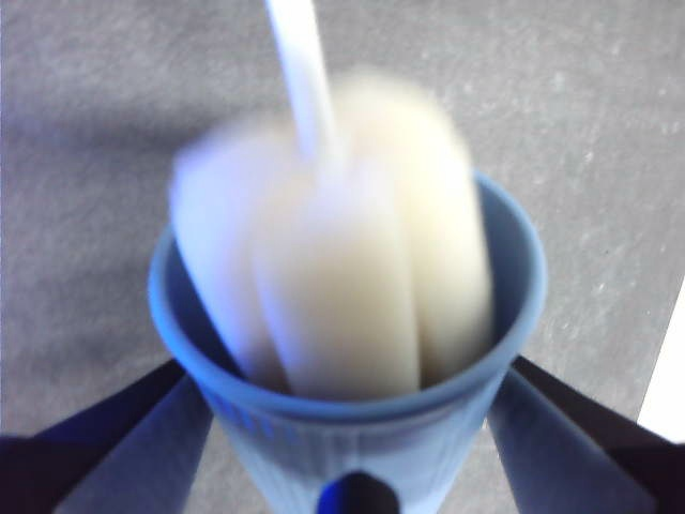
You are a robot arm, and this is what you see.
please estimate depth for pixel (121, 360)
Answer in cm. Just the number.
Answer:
17.5
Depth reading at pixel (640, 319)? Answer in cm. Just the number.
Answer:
59.2
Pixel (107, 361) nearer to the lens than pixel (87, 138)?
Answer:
No.
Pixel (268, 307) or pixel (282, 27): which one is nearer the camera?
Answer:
pixel (268, 307)
